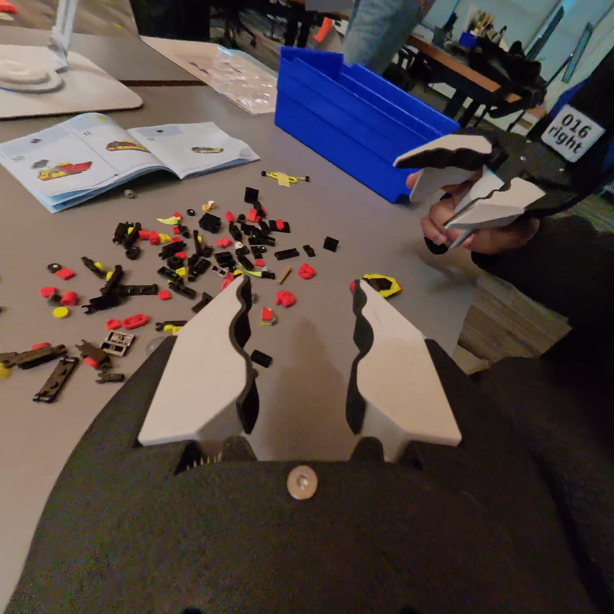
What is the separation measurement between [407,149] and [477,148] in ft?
0.597

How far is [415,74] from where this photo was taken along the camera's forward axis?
1490 mm

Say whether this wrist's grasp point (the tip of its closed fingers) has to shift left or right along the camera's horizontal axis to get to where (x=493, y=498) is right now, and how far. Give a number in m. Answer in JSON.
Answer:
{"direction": "right", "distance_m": 0.037}

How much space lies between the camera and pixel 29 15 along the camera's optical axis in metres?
1.871

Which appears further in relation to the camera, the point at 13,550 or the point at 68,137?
the point at 68,137

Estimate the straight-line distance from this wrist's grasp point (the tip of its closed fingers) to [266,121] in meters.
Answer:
0.459

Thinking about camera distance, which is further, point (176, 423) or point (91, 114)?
point (91, 114)

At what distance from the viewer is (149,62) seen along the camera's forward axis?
0.457m

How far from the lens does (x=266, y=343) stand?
21.8cm

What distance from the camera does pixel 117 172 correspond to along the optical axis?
0.824 feet

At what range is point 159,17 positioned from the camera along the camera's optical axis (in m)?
0.948

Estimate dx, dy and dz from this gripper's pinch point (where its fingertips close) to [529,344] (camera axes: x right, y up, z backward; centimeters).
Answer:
(132.4, -24.0, -138.1)

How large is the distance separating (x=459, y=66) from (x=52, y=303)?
1.768 meters

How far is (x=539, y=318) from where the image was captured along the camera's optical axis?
174.7cm

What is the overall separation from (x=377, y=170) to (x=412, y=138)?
6.8cm

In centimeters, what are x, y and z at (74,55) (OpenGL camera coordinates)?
(-34.4, 37.2, -38.2)

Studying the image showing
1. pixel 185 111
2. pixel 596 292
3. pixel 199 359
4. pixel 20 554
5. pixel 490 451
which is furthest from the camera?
pixel 185 111

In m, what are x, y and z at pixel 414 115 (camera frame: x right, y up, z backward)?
(0.212, 0.376, -0.506)

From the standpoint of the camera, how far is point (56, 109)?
29.9 centimetres

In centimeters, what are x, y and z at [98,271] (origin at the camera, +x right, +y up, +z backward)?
(-16.2, 2.7, -20.0)

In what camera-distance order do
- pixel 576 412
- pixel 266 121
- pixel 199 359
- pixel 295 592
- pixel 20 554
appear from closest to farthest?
pixel 295 592 → pixel 199 359 → pixel 20 554 → pixel 576 412 → pixel 266 121

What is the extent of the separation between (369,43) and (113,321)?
1464 millimetres

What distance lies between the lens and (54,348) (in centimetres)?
16.4

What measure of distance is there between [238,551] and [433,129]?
0.652 meters

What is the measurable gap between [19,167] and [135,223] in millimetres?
119

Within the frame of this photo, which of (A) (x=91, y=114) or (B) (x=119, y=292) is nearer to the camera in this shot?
(B) (x=119, y=292)

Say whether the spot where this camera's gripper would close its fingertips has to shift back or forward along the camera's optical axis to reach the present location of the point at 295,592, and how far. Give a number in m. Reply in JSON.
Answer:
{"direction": "back", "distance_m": 0.115}
